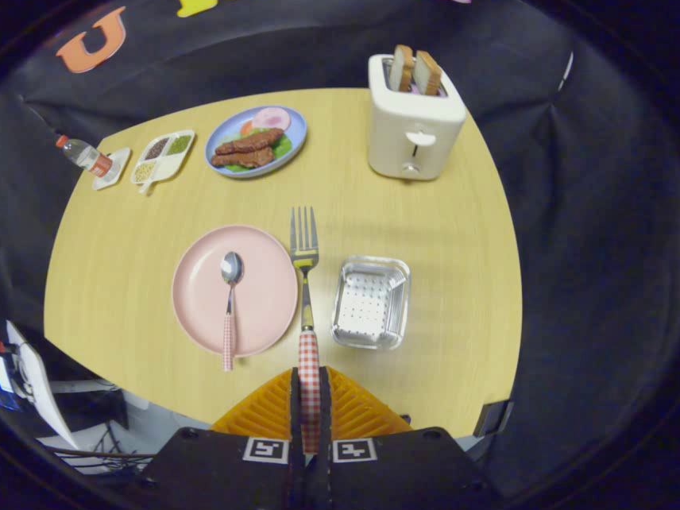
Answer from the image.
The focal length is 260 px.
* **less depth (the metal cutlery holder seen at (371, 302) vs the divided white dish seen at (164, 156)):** The metal cutlery holder
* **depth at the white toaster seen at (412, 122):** 26.1 cm
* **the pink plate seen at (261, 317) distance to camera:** 32.8 cm
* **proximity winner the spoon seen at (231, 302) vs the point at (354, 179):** The spoon seen at (231, 302)
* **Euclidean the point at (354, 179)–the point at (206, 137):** 35.4 cm
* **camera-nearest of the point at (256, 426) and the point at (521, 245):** The point at (256, 426)
